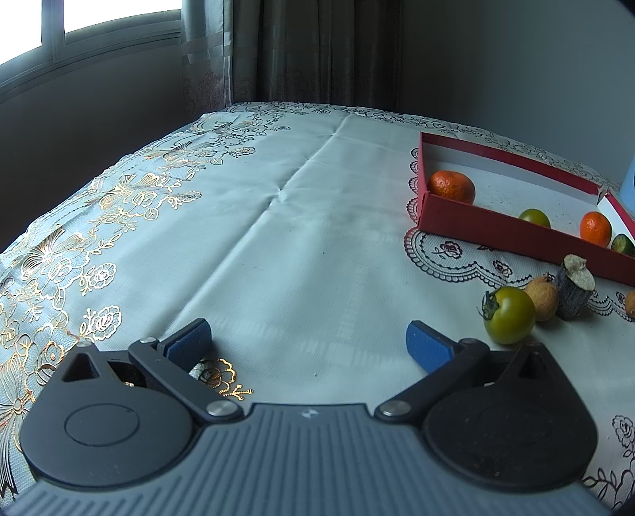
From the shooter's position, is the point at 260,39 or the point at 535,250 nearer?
the point at 535,250

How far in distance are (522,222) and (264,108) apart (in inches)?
20.98

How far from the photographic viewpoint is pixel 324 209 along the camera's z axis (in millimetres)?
250

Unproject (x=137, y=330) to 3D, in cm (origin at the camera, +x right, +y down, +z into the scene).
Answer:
(-10.1, 4.6, 14.9)

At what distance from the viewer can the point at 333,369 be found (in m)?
0.138

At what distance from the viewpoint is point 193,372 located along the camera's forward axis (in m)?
0.132

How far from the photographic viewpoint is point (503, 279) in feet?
0.611

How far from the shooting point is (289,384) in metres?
0.131

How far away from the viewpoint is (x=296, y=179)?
29.5 cm

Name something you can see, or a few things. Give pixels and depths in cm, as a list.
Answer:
- green tomato (508, 320): 13.2 cm
- desk (278, 238): 21.9 cm

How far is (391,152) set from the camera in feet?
1.202

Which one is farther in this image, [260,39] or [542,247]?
[260,39]

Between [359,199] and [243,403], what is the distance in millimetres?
201

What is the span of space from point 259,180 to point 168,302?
6.57 inches

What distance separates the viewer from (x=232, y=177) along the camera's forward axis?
301 mm

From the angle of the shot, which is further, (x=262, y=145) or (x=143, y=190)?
(x=262, y=145)

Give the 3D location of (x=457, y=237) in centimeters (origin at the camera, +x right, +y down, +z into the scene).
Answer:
(12.0, -1.1, 21.9)

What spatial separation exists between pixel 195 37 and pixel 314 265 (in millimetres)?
737
